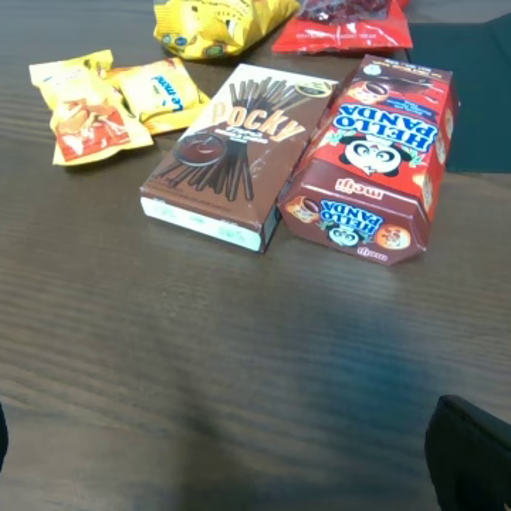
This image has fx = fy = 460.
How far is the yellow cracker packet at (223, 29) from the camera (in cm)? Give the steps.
Actual size ≈ 10.0 cm
Edge pixels: (155, 29), (273, 29)
Apparent size = 273 - 155 = 118 px
Depth = focal length × actual size / apparent size = 460 × 10.0 / 118 = 39.0 cm
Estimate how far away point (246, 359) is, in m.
0.23
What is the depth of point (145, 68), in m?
0.34
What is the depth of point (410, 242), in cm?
24.1
